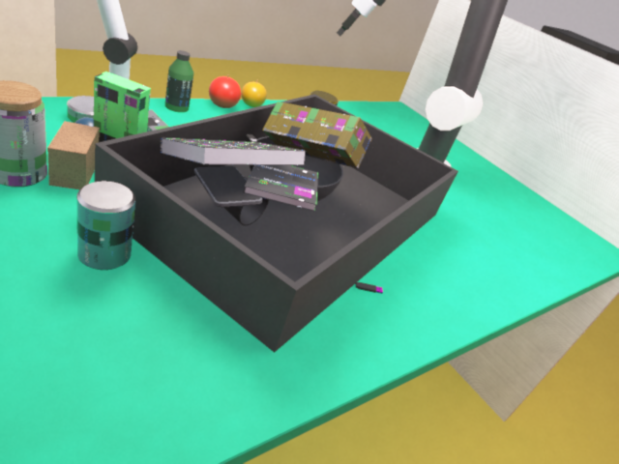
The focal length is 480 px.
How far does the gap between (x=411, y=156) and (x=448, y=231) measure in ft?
0.616

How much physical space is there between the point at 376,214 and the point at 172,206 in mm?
491

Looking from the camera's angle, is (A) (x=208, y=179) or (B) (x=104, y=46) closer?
(A) (x=208, y=179)

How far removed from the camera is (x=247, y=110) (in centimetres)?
99.0

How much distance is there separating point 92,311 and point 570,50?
1295 millimetres

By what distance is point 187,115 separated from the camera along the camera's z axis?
117.0 centimetres

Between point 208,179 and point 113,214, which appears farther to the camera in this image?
point 208,179

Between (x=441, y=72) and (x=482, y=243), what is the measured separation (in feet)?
2.489

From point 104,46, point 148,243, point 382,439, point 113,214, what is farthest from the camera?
point 382,439

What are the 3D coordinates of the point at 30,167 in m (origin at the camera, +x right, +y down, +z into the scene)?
(-0.451, -0.104, 0.776)

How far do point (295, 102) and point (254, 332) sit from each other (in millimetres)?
627

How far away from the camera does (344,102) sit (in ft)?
5.108

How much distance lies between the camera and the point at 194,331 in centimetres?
65.3

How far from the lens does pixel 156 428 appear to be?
0.531 metres

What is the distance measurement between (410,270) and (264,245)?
0.282 m

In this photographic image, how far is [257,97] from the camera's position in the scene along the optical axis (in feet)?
4.207

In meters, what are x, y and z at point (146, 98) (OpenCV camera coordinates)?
(-0.287, -0.236, 0.847)

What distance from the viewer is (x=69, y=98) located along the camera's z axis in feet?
3.536

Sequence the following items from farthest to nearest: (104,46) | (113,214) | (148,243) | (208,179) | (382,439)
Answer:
1. (382,439)
2. (104,46)
3. (208,179)
4. (148,243)
5. (113,214)

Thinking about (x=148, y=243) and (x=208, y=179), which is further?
(x=208, y=179)

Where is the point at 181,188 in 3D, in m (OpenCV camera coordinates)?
(-0.243, -0.083, 0.911)

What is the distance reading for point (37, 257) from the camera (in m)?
0.680

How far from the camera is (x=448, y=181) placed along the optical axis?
3.312 feet
